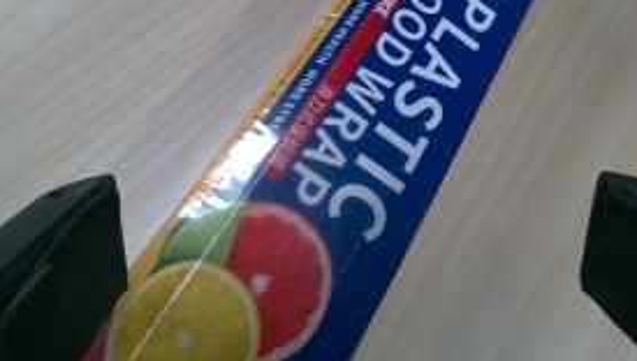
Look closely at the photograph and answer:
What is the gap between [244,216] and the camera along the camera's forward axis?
110 mm

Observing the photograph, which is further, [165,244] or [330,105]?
[330,105]

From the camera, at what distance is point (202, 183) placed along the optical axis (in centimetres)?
11.2

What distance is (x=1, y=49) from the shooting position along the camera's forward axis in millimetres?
167

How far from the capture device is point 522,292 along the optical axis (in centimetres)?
17.8

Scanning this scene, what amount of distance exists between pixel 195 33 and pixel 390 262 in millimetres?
118

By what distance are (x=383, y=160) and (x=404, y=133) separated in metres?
0.01

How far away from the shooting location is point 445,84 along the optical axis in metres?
0.14

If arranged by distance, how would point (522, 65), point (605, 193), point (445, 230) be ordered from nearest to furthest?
point (605, 193), point (445, 230), point (522, 65)

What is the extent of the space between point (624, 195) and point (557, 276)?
0.11 metres

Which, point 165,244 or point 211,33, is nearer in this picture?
point 165,244

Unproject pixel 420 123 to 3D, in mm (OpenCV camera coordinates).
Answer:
(26, -15, 130)

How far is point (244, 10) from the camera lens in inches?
7.60

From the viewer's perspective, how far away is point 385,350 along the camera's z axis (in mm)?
161

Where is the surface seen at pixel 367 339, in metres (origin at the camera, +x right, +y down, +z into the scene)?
(0.015, 0.050, 0.161)

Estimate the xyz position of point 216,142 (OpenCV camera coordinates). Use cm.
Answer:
(-3.5, -1.3, 17.3)

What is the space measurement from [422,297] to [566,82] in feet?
0.38

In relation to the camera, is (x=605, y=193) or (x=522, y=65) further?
(x=522, y=65)

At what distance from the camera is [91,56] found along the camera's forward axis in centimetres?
17.3

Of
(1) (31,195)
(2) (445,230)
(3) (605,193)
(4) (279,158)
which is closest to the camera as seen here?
(3) (605,193)

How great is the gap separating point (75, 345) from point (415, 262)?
120 millimetres

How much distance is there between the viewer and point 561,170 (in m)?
0.20

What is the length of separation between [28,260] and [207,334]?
0.04 m
